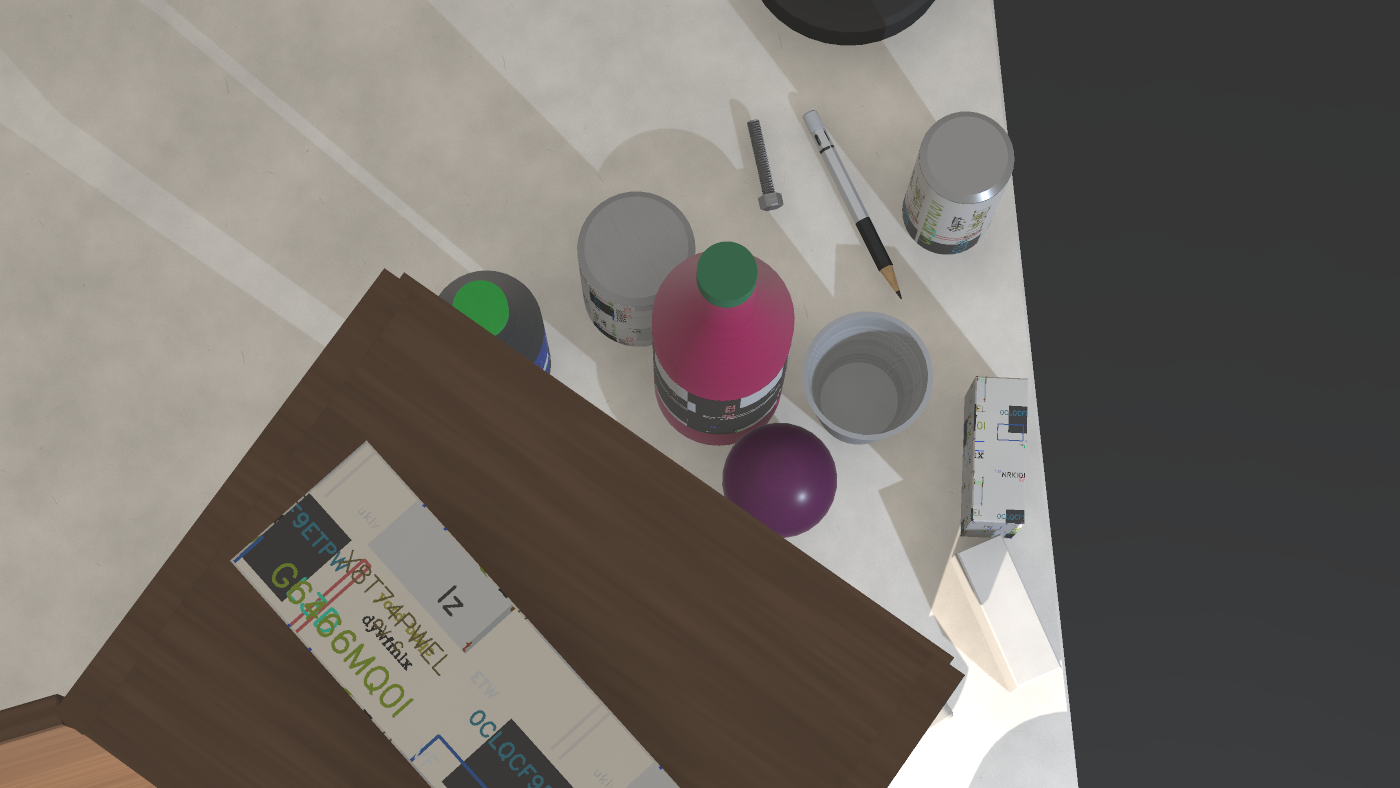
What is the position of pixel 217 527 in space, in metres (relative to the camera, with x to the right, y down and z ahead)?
(-0.203, 0.056, 1.242)

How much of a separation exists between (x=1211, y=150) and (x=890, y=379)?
3.068 feet

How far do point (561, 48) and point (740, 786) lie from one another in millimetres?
680

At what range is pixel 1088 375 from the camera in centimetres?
255.6

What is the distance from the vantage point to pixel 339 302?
1755 mm

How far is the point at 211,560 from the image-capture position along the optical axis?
4.065 ft

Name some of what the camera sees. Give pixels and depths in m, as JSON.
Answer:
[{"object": "block", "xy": [1005, 613], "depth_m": 1.686}, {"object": "bottle", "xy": [721, 344], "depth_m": 1.525}]

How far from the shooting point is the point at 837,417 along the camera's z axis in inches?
68.56

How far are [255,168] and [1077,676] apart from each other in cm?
101.7

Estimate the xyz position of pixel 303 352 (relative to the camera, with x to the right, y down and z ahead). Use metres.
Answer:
(-0.235, -0.025, 1.750)

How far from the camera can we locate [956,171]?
163.5 cm

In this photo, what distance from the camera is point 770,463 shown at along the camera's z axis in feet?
5.49

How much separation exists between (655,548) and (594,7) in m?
0.63

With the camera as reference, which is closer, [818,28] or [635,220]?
[635,220]

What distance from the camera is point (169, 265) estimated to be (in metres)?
1.76

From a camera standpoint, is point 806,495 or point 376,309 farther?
point 806,495

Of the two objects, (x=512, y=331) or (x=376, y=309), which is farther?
(x=512, y=331)

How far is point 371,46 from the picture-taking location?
1.78 meters
